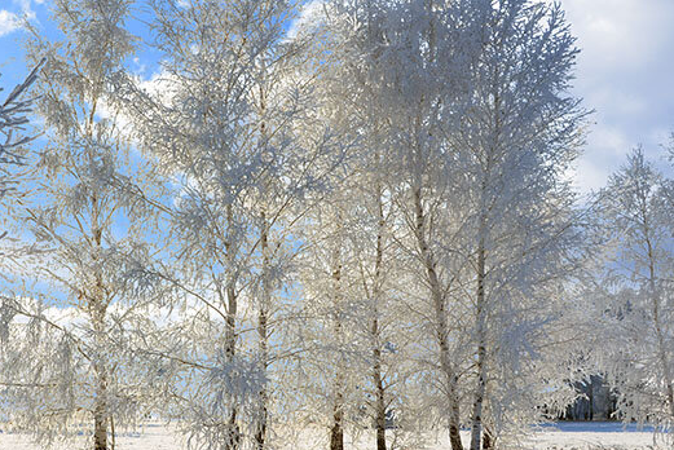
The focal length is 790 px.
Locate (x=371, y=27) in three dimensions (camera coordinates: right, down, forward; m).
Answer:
(0.67, -3.83, 16.14)

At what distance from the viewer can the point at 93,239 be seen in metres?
15.1

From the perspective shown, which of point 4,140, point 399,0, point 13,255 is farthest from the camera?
point 399,0

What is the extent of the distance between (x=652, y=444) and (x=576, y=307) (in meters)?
4.59

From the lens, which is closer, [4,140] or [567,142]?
[4,140]

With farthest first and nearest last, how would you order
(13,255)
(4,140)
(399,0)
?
1. (399,0)
2. (13,255)
3. (4,140)

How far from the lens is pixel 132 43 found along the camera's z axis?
15974mm

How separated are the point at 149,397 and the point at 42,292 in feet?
9.45

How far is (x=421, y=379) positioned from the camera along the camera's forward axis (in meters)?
15.0

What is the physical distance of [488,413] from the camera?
14.5 meters

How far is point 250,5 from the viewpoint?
49.4ft

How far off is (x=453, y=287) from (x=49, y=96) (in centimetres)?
864

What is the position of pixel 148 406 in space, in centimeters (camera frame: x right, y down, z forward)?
(-332, 319, 1344)

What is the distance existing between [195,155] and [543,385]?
7.99 metres

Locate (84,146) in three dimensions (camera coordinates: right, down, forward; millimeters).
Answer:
(-4712, -1423, 14812)

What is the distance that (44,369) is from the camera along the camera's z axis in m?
14.0

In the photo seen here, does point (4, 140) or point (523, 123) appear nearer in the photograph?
point (4, 140)

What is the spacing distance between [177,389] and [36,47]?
294 inches

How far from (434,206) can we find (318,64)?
12.9ft

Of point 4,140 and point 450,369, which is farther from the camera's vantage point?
point 450,369

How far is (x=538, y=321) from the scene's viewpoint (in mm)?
14153

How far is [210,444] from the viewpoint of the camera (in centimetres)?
1309

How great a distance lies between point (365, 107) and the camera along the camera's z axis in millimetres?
16112
